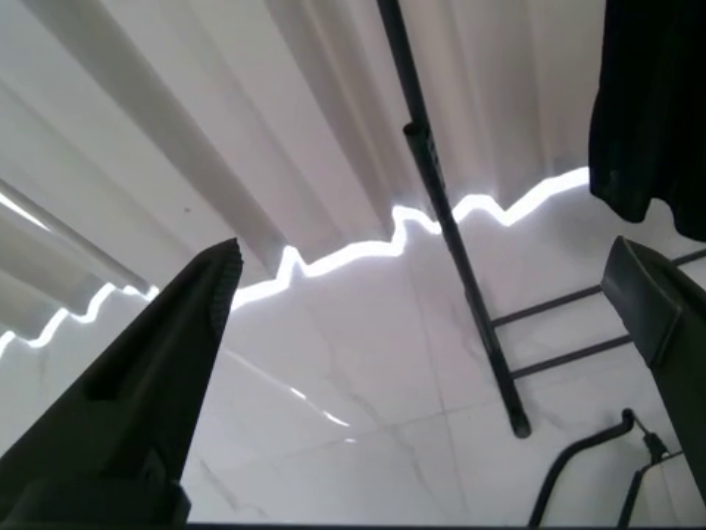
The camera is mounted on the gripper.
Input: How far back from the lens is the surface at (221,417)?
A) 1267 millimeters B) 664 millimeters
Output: A)
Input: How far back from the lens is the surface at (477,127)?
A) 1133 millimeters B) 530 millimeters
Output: A)
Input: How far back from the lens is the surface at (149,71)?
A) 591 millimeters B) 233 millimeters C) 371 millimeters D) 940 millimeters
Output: D)
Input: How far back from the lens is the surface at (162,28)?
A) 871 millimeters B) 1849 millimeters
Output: A)
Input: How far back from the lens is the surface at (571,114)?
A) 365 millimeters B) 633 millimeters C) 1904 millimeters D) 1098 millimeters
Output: D)
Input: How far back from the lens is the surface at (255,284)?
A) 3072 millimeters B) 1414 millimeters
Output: B)
